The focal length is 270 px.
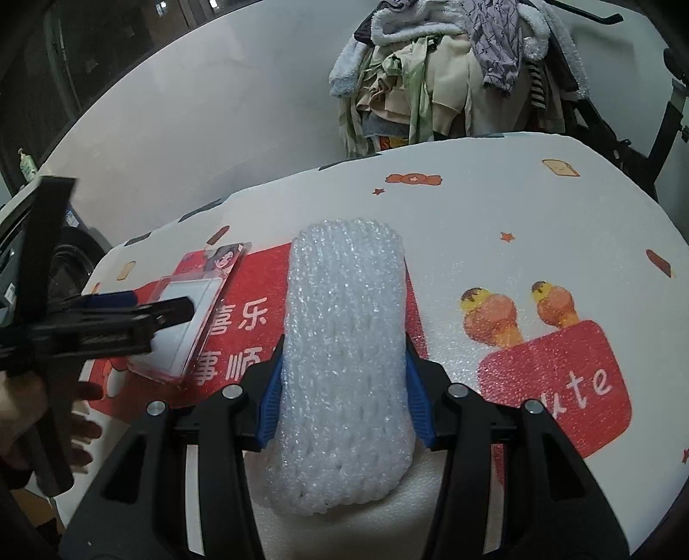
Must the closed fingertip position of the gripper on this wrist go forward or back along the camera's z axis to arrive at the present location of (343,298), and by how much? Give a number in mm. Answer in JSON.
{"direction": "back", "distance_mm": 24}

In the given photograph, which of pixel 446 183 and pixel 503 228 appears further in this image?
pixel 446 183

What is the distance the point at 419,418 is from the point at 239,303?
17.3 cm

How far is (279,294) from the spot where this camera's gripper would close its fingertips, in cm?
9.0

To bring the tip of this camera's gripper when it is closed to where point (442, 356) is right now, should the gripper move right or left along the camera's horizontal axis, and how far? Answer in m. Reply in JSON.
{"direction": "right", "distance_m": 0.052}

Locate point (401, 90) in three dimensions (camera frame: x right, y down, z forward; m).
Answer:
(0.127, -0.415, 0.479)

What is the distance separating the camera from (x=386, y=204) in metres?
0.241

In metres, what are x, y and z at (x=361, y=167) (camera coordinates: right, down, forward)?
(0.021, -0.134, 0.310)

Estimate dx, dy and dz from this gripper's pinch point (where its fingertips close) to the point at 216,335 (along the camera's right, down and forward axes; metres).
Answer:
(-0.102, 0.010, 0.059)

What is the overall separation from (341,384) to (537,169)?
0.298 metres

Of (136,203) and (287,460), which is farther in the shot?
(136,203)

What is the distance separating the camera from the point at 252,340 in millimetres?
177

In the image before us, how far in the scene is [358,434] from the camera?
0.273 ft

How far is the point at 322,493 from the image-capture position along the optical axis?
0.070m

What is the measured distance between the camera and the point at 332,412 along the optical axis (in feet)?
0.283

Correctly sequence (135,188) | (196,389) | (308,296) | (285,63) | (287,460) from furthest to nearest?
(135,188) > (285,63) > (196,389) > (308,296) > (287,460)

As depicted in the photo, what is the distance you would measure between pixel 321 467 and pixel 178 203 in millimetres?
1152

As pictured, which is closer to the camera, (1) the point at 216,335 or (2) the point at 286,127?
(1) the point at 216,335

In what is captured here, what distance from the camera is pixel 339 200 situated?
26.9 cm

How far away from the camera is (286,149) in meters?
0.920

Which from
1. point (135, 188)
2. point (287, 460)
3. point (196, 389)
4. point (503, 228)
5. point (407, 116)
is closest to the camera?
point (287, 460)

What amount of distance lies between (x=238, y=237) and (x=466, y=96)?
0.496 meters

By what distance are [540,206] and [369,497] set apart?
24.8cm

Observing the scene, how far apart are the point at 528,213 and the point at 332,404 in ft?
0.695

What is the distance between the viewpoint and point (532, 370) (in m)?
0.109

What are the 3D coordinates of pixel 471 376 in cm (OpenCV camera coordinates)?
(6.6, 5.2, 12.0)

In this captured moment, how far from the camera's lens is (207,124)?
0.764 meters
